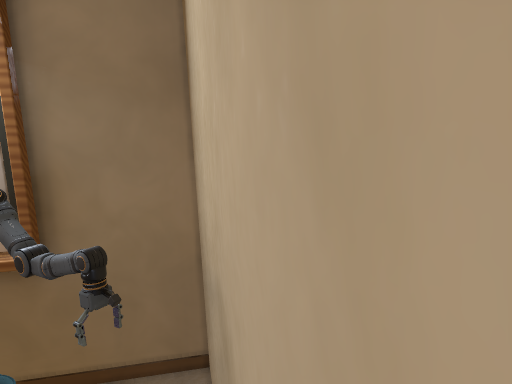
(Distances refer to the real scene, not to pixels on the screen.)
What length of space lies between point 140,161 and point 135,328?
1.00 meters

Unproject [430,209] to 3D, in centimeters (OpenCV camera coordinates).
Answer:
(6.1, 0.6, 15.1)

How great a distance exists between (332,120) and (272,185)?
0.18 metres

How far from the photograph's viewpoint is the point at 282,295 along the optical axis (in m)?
0.41

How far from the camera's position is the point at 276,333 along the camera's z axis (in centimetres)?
44.9

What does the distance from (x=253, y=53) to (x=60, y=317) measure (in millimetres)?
2499

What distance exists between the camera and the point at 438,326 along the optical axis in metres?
0.15

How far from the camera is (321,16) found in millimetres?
243

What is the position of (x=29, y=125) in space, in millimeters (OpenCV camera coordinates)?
(-1207, -354, 2309)

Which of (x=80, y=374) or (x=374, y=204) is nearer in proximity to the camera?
(x=374, y=204)

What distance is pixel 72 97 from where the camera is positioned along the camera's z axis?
2.33 metres

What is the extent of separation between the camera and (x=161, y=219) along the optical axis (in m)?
2.52

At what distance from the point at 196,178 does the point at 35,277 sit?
1077 mm

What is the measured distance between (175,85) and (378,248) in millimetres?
2354

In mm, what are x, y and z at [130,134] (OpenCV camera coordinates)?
(-698, -320, 2409)

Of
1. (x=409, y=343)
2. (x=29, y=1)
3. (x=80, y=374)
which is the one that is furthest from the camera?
(x=80, y=374)

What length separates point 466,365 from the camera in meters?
0.14

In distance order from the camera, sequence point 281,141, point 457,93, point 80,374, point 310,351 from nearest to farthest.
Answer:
point 457,93, point 310,351, point 281,141, point 80,374

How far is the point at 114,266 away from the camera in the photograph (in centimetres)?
251.2

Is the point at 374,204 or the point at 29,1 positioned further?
the point at 29,1

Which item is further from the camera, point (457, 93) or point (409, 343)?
point (409, 343)

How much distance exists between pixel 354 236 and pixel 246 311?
1.612 ft

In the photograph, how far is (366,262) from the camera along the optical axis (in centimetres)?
20.9
